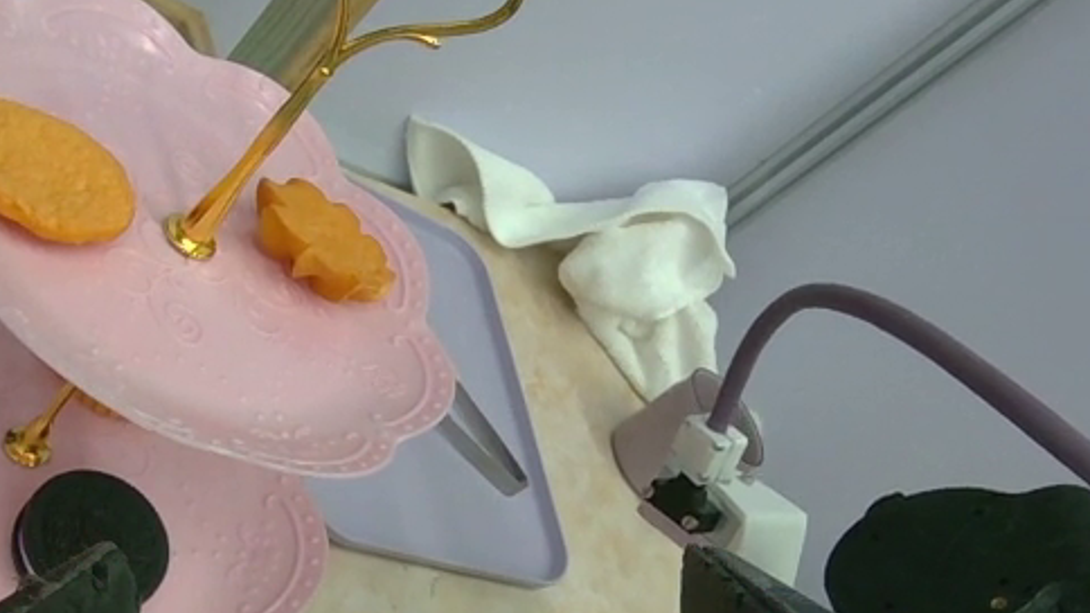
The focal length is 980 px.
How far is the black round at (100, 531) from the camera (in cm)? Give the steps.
Physical span ≈ 4.4 cm
Opposite edges: (20, 513), (167, 547)
Span in pixels = √((167 − 20)² + (547 − 513)²) = 151 px
Distance from the camera = focal length × physical span ÷ span in pixels = 980 × 4.4 ÷ 151 = 28.6 cm
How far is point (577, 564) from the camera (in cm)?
67.5
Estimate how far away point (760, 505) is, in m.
0.35
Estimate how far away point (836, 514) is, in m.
0.89
